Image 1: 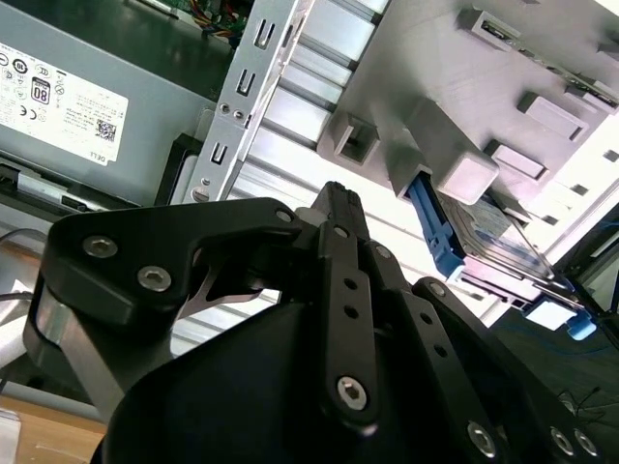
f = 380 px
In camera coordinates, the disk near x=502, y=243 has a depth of twenty-eight centimetres.
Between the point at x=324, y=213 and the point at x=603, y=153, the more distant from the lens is the point at x=603, y=153.
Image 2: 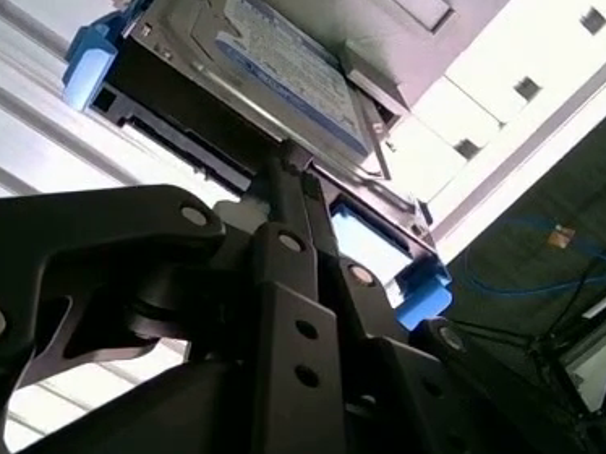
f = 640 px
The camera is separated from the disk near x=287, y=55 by twenty-three centimetres.
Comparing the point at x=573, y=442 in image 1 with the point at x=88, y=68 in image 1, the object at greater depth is the point at x=88, y=68 in image 1.
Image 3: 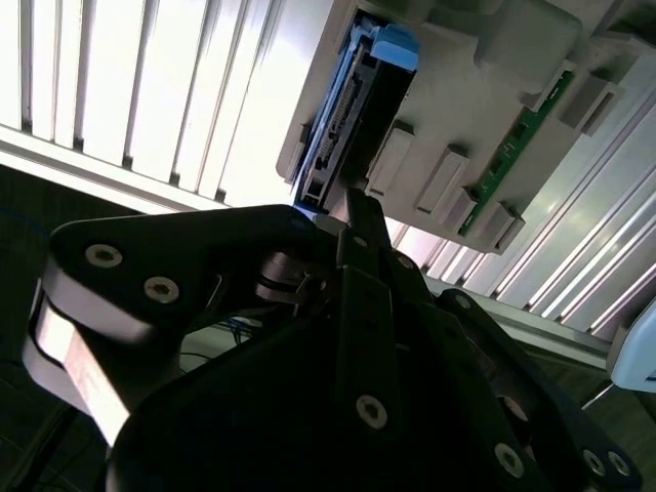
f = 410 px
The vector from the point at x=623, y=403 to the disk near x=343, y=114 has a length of two hundred sixteen centimetres.
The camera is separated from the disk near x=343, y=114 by sixteen centimetres.
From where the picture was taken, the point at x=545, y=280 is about thirty-nine centimetres away.
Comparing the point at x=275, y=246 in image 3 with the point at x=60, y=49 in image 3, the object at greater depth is the point at x=60, y=49 in image 3.
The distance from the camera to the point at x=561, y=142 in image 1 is thirty-four centimetres.
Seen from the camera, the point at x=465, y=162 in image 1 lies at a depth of twenty-two centimetres.
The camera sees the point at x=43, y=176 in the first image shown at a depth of twenty-one centimetres.
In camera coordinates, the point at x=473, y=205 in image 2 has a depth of thirty-five centimetres.
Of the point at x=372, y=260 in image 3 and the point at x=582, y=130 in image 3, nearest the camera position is the point at x=372, y=260 in image 3.
